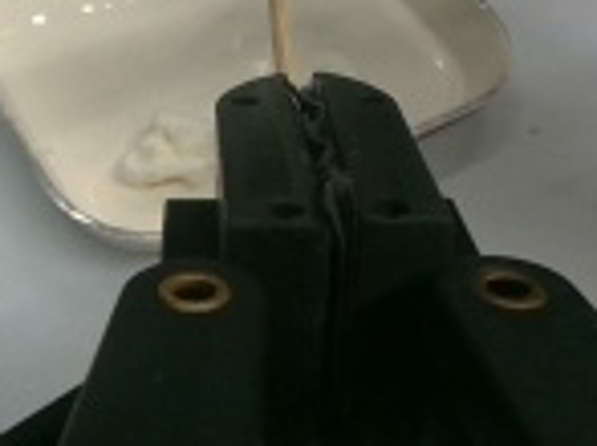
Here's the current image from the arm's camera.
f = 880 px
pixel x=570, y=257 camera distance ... 25.7 centimeters
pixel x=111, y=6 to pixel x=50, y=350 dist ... 11.6 centimeters
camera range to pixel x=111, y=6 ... 27.1 centimeters
